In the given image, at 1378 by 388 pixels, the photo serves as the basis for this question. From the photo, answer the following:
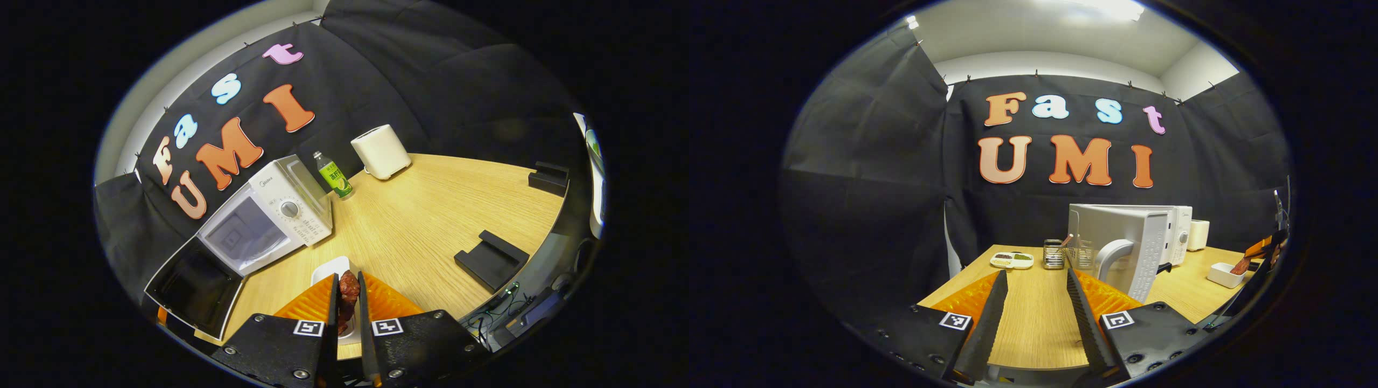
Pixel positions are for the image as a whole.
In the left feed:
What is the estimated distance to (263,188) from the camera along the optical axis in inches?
14.08

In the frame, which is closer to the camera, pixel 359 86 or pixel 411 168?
pixel 411 168

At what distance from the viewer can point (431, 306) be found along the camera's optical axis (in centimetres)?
13.0

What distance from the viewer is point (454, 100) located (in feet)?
1.660

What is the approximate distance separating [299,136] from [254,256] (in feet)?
2.020

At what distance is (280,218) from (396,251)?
274 mm

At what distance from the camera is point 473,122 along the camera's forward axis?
51.0 centimetres

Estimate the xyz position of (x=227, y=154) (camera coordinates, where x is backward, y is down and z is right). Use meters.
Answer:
(-0.703, -0.258, -0.614)

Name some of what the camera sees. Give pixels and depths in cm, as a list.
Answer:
- white dish (327, 269): 23.9 cm
- white toaster (381, 150): 46.9 cm
- white microwave (290, 207): 37.5 cm
- green-labelled bottle (334, 176): 57.6 cm

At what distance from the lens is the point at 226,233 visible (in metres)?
0.533

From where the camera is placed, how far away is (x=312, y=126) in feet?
2.419

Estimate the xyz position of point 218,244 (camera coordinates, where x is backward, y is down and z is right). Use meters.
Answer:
(-0.455, 0.184, -0.444)

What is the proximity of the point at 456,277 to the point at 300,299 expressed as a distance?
0.167 m

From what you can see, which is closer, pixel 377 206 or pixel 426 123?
pixel 377 206

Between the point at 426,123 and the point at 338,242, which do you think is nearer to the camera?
the point at 338,242

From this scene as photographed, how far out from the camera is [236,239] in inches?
22.42

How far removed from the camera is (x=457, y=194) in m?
0.264

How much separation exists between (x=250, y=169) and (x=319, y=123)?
42.6 cm
